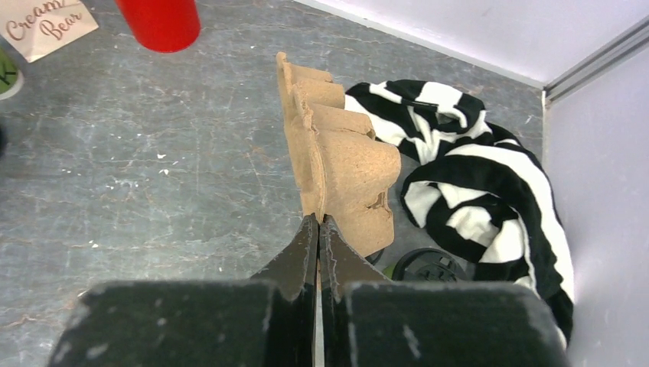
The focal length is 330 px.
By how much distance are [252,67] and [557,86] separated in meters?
0.577

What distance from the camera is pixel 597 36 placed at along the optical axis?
1.768 ft

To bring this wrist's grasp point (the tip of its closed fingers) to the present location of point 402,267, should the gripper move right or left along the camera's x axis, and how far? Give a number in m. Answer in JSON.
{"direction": "right", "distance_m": 0.091}

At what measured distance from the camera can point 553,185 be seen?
596 millimetres

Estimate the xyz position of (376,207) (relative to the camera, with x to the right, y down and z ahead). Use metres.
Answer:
(0.029, 0.012, 0.176)

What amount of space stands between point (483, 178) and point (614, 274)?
0.225 m

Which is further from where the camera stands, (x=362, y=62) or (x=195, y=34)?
(x=362, y=62)

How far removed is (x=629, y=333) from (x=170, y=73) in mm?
725

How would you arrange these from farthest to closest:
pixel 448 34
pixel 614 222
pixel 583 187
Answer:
pixel 448 34
pixel 583 187
pixel 614 222

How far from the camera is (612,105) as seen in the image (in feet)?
1.725

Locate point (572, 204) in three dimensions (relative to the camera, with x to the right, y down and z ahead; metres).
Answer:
(0.415, 0.033, 0.545)

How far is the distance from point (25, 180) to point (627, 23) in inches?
35.40

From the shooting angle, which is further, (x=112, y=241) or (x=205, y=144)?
(x=205, y=144)

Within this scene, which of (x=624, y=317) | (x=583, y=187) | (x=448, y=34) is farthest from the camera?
(x=448, y=34)

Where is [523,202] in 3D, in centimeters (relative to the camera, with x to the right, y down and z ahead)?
(26.1, 2.4, 42.7)

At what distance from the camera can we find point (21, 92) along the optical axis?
46.5 cm

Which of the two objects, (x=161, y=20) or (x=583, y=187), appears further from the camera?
(x=583, y=187)

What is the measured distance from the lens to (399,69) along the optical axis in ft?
1.926

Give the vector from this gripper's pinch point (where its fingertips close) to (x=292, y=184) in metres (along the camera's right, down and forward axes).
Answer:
(-0.043, -0.017, 0.343)

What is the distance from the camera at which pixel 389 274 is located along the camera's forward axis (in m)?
0.415

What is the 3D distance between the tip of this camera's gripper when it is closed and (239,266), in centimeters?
33.2

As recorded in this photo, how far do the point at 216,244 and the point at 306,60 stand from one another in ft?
1.089

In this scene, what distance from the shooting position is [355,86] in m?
0.538

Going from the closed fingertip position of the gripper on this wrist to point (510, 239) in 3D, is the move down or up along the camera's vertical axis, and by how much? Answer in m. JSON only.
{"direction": "down", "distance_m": 0.058}

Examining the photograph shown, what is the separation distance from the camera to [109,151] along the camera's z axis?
0.462m

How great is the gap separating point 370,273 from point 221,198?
1.368 feet

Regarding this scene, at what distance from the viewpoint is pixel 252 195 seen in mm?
479
